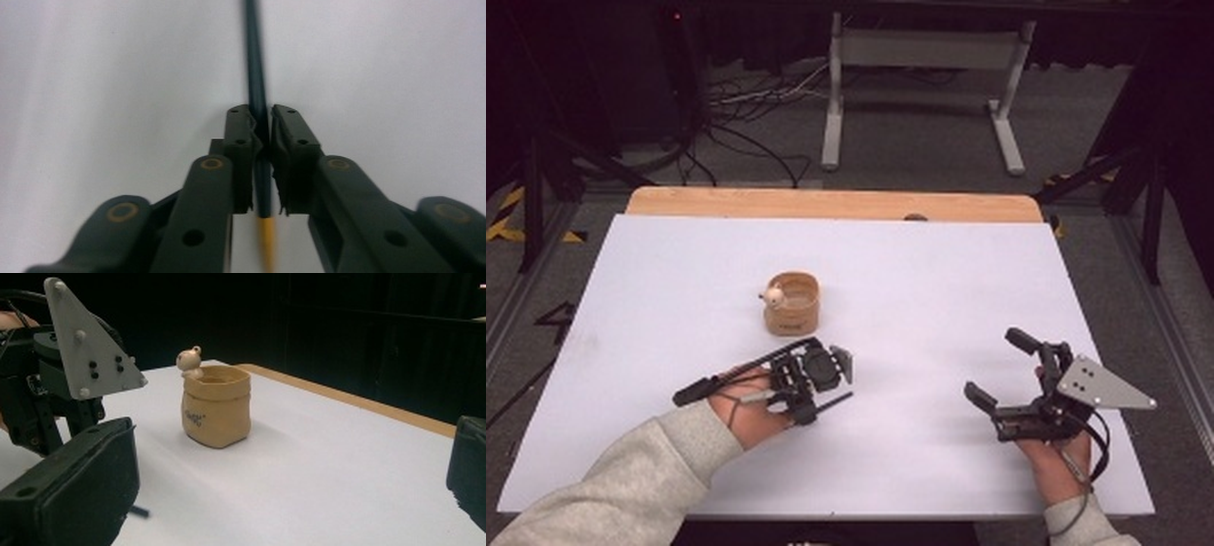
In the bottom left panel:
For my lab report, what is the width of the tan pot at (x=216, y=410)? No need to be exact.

~8 cm

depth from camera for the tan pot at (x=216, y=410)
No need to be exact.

~34 cm

